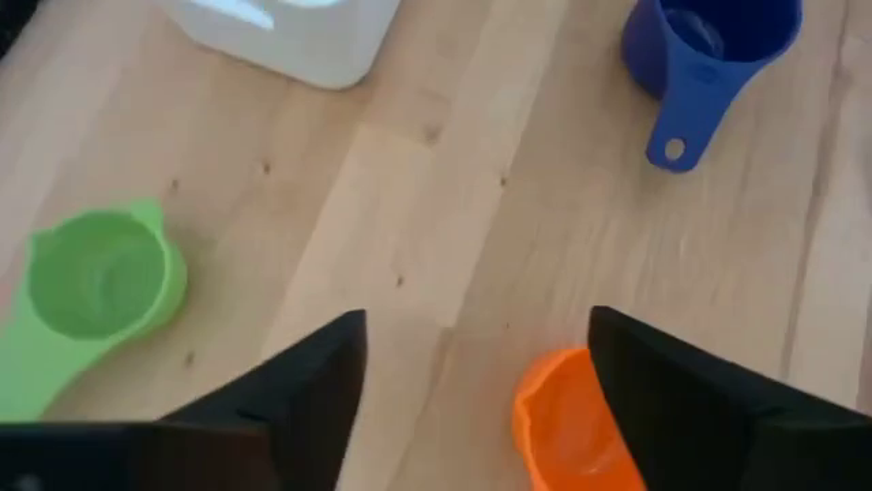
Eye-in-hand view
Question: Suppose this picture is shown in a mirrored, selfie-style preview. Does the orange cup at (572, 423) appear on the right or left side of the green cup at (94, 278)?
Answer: left

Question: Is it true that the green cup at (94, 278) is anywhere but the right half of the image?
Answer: yes

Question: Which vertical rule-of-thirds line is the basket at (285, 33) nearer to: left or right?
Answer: left

